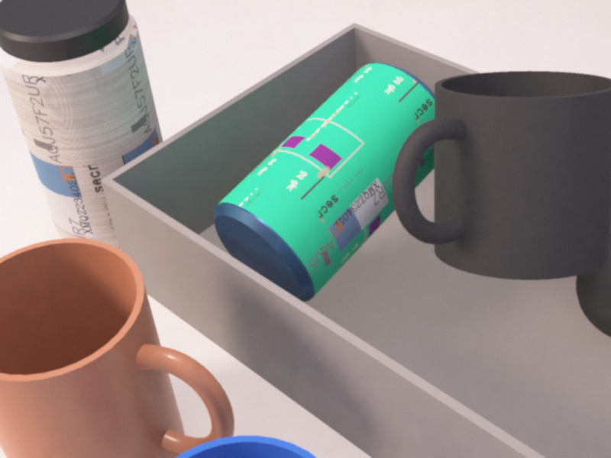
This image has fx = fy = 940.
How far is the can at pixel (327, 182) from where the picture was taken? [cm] 45 centimetres
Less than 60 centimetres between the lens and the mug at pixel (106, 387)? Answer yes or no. Yes
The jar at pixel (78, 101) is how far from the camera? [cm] 48 centimetres
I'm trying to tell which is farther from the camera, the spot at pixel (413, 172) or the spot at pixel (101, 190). The spot at pixel (101, 190)
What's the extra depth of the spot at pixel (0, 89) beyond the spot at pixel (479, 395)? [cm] 25 centimetres
